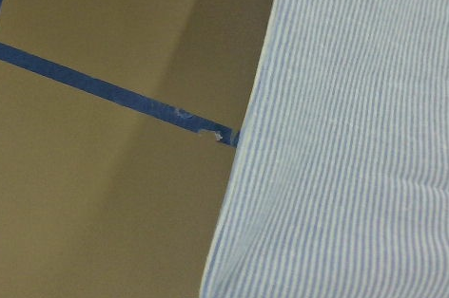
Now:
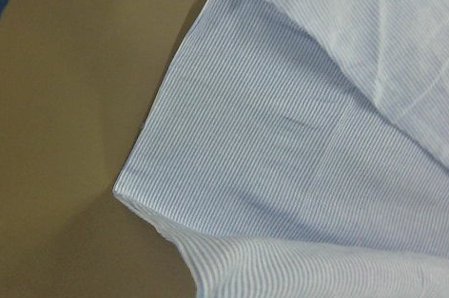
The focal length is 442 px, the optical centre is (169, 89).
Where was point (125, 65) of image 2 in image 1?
out of view
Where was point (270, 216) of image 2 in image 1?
out of view
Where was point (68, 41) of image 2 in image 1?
out of view
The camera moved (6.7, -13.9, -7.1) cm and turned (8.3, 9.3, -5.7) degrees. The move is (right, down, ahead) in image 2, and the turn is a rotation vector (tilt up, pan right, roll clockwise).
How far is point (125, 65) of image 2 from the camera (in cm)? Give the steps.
Same point in image 1: out of view, so can't triangulate
Estimated depth ≈ 31.9 cm
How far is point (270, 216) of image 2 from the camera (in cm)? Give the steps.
Same point in image 1: out of view, so can't triangulate
Estimated depth ≈ 32.4 cm
